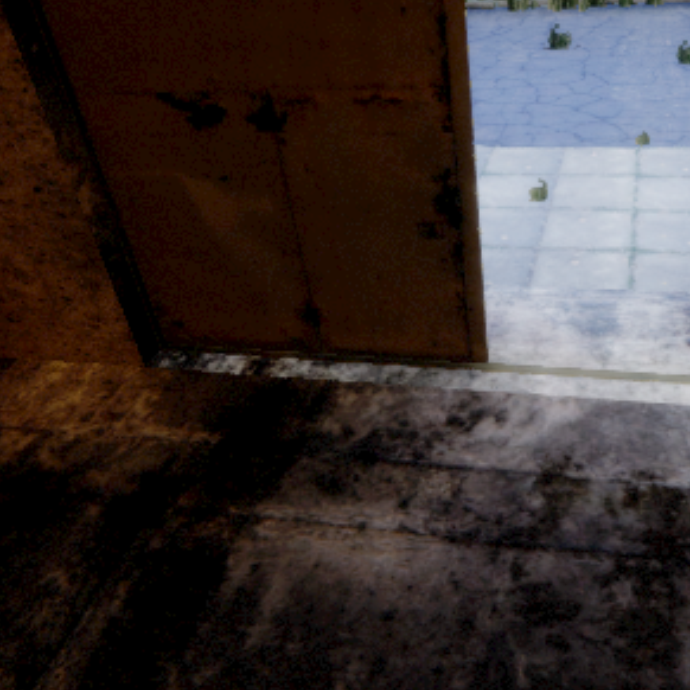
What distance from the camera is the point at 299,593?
428 cm

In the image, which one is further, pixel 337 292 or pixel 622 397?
pixel 337 292

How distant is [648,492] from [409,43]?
3.06 metres

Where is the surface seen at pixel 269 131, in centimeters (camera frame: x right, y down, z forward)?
(-46, -140, 520)

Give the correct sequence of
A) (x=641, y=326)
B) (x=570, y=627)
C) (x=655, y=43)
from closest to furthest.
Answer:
1. (x=570, y=627)
2. (x=641, y=326)
3. (x=655, y=43)

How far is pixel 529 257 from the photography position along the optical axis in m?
7.82

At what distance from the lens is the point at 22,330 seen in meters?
6.67

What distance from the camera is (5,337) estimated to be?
6.78m

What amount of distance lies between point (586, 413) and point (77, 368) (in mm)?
4106

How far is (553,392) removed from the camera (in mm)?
5316

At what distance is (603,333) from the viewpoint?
609 cm

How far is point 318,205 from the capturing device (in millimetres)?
5397

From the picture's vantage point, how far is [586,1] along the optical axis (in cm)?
1656

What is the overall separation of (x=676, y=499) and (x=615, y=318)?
2.40m

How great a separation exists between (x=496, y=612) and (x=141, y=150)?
392cm

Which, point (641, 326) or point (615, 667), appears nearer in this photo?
point (615, 667)

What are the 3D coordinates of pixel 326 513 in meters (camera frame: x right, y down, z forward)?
(-0.09, 1.05, 4.75)

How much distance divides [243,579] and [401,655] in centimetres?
108

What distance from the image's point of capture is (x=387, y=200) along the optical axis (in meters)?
5.19

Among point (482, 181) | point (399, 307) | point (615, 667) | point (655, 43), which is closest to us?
point (615, 667)

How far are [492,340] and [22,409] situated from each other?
12.0ft

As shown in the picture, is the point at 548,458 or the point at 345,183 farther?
the point at 345,183

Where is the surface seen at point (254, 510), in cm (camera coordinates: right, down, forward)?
(-53, 105, 489)
